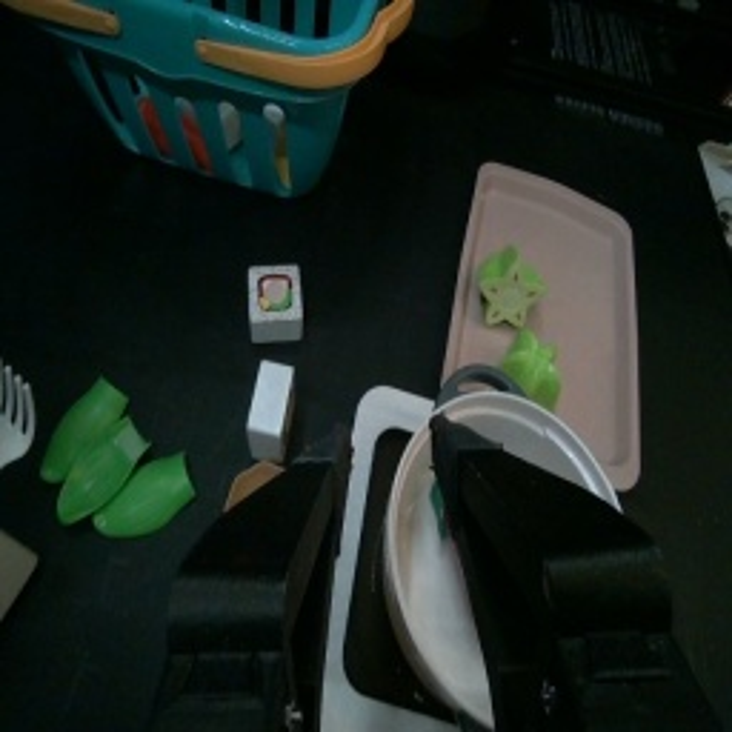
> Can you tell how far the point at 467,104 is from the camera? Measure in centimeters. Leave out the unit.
46.3
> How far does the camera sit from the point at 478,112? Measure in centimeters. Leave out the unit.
46.1
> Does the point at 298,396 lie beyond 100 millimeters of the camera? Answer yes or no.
Yes
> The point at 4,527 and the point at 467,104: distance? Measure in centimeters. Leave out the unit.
46.6
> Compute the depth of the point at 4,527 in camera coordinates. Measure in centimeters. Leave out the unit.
25.7
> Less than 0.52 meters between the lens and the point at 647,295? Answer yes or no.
Yes
